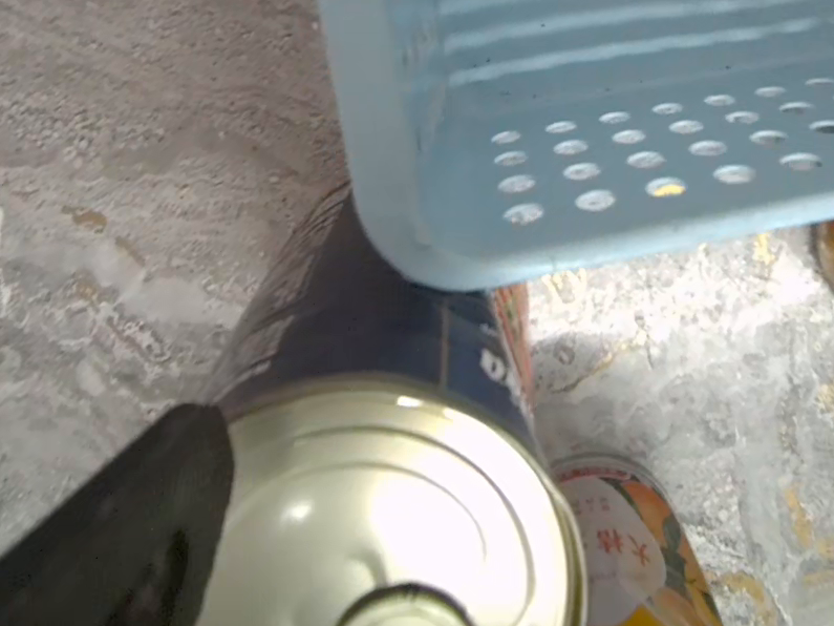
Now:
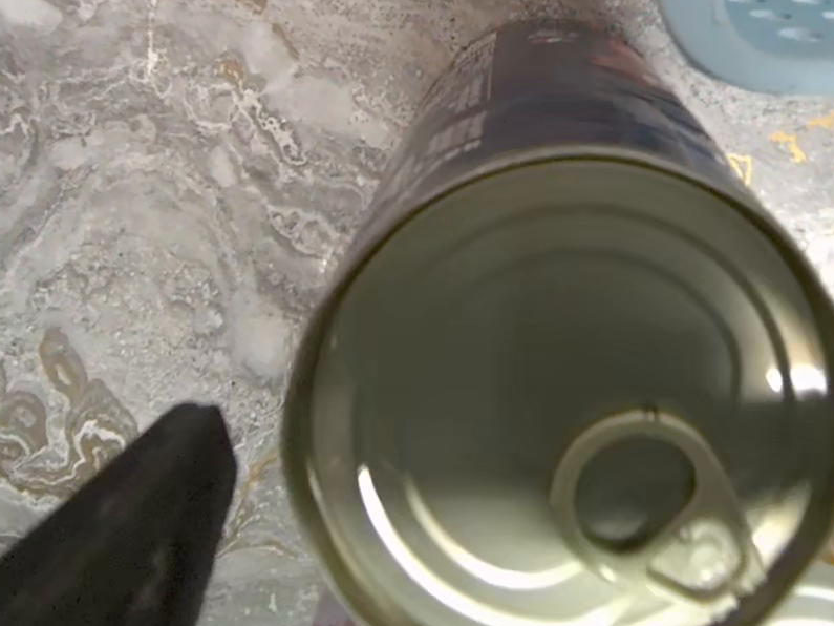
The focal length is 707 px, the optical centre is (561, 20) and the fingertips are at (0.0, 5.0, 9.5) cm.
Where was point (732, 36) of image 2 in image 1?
[439, 251]
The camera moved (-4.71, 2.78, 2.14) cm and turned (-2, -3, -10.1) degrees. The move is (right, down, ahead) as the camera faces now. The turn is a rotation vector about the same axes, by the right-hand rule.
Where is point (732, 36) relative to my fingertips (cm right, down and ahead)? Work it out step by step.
In image 1: (439, 251)
Lens distortion: small
Without the rotation = (439, 251) rotated by (2, 3, 10.1) degrees = (442, 201)
Disparity in x = 442 - 732 = -290 px
Pixels from centre = 442 - 561 = -119 px
Depth = (focal length * move right - pixels from centre * move ahead) / disparity = (707 * (-4.71) - (-119) * 2.14) / (-290) = (-3329.97 - (-254.66)) / (-290) = -3075.31 / (-290) = 10.6 cm
Right of the camera = (x - centre x) * depth / focal length = (732 - 561) * 10.6 / 707 = 2.6 cm
Down from the camera = (y - centre y) * depth / focal length = (36 - 20) * 10.6 / 707 = 0.2 cm
Offset = (right, down, depth) - fingertips = (2.6, 0.2, 10.6) - (0.0, 5.0, 9.5) = (2.6, -4.8, 1.1) cm
Would the fingertips close on that exact spot? no
